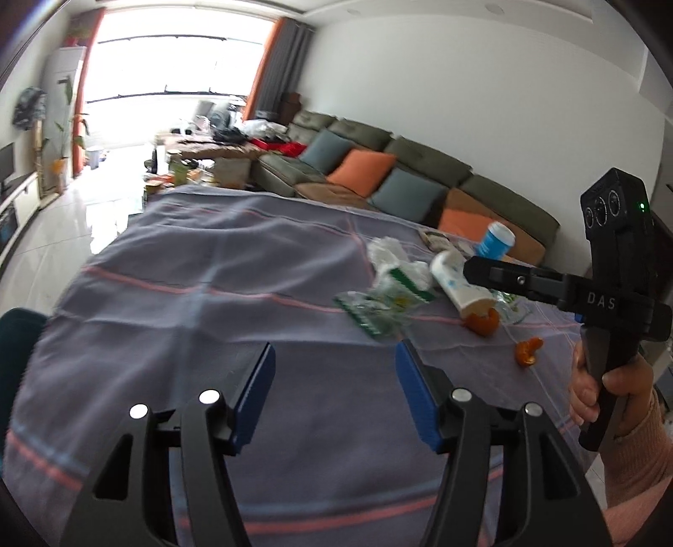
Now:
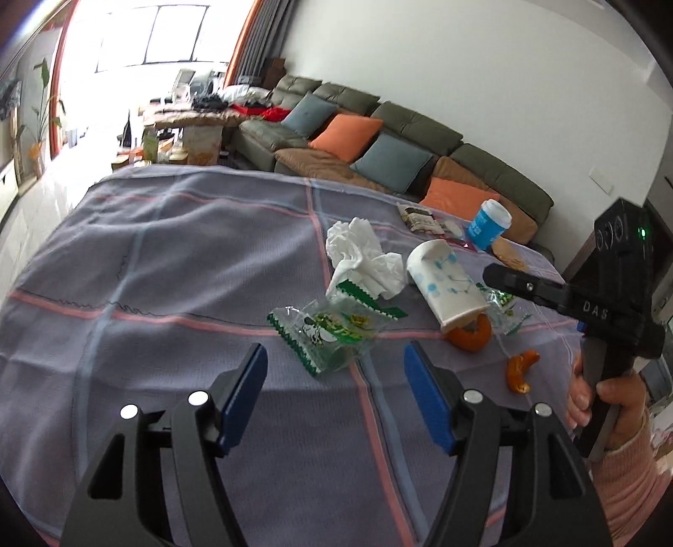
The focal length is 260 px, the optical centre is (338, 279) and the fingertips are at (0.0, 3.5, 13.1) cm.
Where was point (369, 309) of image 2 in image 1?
[409, 292]
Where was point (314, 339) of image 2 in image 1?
[374, 310]
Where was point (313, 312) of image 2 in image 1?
[369, 294]
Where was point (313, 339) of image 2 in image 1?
[373, 310]
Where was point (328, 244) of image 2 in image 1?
[369, 254]
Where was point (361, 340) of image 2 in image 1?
[402, 317]
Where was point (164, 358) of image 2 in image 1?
[258, 322]
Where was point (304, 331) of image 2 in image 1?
[365, 306]
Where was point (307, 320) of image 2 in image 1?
[368, 297]
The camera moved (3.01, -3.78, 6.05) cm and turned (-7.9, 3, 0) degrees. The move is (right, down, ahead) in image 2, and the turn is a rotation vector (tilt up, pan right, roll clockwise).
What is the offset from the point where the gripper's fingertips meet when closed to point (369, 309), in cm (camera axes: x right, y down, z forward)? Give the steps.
In image 1: (409, 292)
Lens distortion: small
Corrected for the turn = (409, 292) rotated by (7.9, -3, 0) degrees = (395, 256)
Parallax in y = 256 - 309 = -53 px
Pixels from centre = 256 - 279 = -23 px
Depth = (focal length * move down - pixels from centre * move ahead) / parallax = (260 * (-3.78) - (-23) * 6.05) / (-53) = (-982.8 - (-139.15)) / (-53) = -843.65 / (-53) = 15.9 cm
Right of the camera = (x - centre x) * depth / focal length = (369 - 338) * 15.9 / 260 = 1.9 cm
Down from the camera = (y - centre y) * depth / focal length = (309 - 279) * 15.9 / 260 = 1.8 cm
From the fingertips = (right, down, depth) - fingertips = (1.9, 1.8, 15.9) - (0.0, 3.5, 13.1) = (1.9, -1.7, 2.8) cm
Would closing now pinch that exact spot? no
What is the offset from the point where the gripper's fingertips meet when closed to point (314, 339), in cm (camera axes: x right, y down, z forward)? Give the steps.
In image 1: (374, 310)
Lens distortion: small
Corrected for the turn = (374, 310) rotated by (7.9, -3, 0) degrees = (360, 274)
Parallax in y = 274 - 339 = -65 px
Pixels from centre = 274 - 279 = -5 px
Depth = (focal length * move down - pixels from centre * move ahead) / parallax = (260 * (-3.78) - (-5) * 6.05) / (-65) = (-982.8 - (-30.25)) / (-65) = -952.55 / (-65) = 14.7 cm
Right of the camera = (x - centre x) * depth / focal length = (314 - 338) * 14.7 / 260 = -1.4 cm
Down from the camera = (y - centre y) * depth / focal length = (339 - 279) * 14.7 / 260 = 3.4 cm
From the fingertips = (right, down, depth) - fingertips = (-1.4, 3.4, 14.7) - (0.0, 3.5, 13.1) = (-1.4, -0.1, 1.6) cm
Would closing now pinch that exact spot? no
